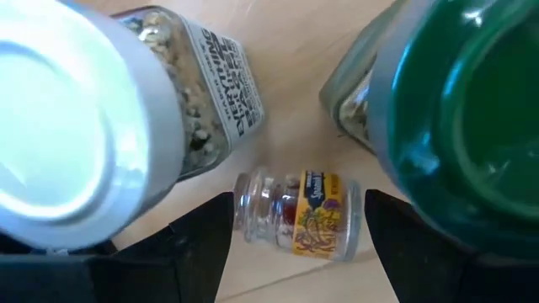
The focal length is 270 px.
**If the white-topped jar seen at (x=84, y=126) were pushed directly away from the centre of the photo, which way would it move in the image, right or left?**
left

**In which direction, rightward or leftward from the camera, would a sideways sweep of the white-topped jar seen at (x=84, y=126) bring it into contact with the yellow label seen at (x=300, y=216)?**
rightward

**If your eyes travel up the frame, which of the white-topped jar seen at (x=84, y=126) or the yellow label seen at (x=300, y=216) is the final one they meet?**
the white-topped jar

